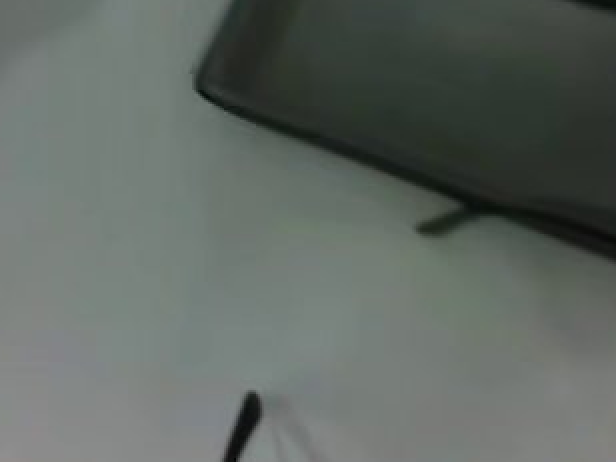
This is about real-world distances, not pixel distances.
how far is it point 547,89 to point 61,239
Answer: Approx. 15.2 cm.
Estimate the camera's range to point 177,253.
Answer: Approx. 34.5 cm.
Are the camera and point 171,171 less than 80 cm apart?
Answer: Yes.
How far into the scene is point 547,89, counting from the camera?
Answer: Approx. 30.4 cm.
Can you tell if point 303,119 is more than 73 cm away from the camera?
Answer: No.
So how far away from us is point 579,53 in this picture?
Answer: Approx. 30.2 cm.
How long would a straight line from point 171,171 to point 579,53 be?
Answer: Approx. 12.2 cm.
